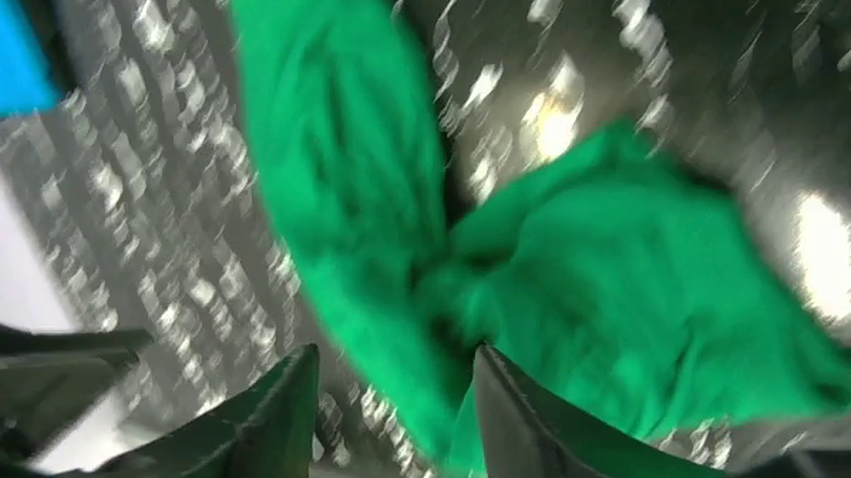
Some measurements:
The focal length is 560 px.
Q1. sideways move needed to align with the green cloth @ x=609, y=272?
A1. 0.101 meters to the right

